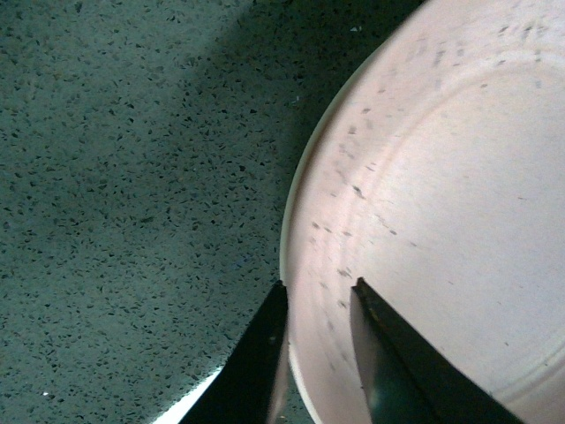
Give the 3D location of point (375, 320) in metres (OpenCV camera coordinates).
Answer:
(0.021, 0.023, 0.080)

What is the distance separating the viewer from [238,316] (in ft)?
0.578

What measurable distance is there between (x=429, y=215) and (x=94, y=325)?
0.165 meters

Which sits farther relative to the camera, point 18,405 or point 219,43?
point 18,405

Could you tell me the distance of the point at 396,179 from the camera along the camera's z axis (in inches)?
5.95

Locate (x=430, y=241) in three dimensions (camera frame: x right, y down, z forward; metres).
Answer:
(0.068, 0.011, 0.162)

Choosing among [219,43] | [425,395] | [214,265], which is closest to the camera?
[425,395]

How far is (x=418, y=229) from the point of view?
0.160 metres

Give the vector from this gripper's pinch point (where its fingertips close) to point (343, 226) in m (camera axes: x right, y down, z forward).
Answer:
(0.018, -0.017, 0.050)

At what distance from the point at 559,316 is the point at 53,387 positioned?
10.24 inches

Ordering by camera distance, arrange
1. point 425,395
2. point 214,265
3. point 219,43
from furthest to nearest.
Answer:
1. point 214,265
2. point 219,43
3. point 425,395

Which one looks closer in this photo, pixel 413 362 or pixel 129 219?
pixel 413 362

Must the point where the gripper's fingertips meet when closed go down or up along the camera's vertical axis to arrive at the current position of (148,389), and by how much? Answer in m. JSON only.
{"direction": "down", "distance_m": 0.067}

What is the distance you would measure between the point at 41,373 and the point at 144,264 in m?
0.076

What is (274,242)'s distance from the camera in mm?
168

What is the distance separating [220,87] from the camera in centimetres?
15.1

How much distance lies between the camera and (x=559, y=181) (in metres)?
0.162

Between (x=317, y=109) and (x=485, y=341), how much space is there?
144mm

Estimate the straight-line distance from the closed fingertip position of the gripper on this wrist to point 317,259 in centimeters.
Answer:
4.9

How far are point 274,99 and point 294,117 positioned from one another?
1.2 cm

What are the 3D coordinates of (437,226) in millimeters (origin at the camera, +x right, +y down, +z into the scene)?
(71, 4, 160)

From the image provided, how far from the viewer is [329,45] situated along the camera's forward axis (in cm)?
15.2

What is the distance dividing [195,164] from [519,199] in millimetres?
150

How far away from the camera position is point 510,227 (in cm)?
16.5

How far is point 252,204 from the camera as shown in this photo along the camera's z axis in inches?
6.45

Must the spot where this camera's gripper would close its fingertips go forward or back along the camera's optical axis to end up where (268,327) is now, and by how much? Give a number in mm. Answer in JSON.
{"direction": "back", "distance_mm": 24}

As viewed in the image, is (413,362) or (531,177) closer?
(413,362)
